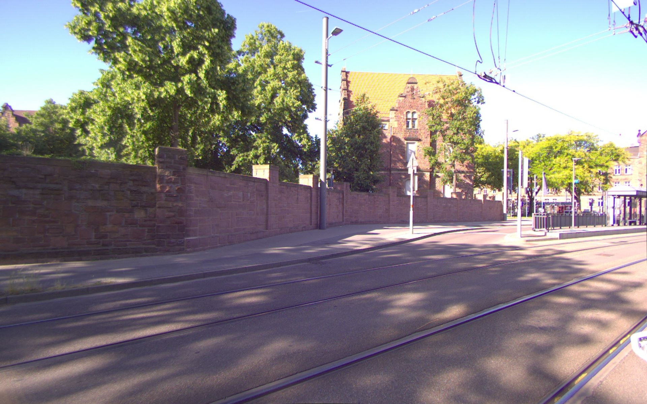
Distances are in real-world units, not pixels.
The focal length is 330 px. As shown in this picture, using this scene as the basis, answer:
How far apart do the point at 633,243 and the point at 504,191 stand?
23451mm

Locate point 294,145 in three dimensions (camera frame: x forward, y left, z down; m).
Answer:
(36.03, 3.42, -6.19)

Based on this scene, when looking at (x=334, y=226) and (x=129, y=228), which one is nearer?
(x=129, y=228)

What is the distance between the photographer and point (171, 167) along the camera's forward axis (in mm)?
8922

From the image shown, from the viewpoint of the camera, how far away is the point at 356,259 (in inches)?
356

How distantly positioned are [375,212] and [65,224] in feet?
60.8

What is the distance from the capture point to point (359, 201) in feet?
73.8

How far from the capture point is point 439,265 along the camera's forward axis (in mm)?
8381

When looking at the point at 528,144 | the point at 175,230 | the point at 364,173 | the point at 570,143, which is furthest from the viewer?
the point at 528,144

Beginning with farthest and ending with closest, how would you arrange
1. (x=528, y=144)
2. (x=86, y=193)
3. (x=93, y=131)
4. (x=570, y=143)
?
(x=528, y=144), (x=570, y=143), (x=93, y=131), (x=86, y=193)

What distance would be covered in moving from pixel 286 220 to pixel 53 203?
828 cm

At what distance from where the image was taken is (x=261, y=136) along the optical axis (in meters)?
31.9

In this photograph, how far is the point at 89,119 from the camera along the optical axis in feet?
52.3

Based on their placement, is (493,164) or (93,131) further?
(493,164)

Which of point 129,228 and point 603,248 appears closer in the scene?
point 129,228

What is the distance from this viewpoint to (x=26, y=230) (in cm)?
737

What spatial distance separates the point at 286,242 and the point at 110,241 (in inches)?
195

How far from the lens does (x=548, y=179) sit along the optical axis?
47144 mm

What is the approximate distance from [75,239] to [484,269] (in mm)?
9715

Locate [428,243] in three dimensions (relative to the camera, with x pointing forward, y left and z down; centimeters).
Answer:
(1274, -394, 146)

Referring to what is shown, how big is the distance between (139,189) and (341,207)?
13835 millimetres

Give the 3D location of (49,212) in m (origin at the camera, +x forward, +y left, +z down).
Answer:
(7.59, 6.34, 0.19)

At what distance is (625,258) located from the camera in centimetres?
1006
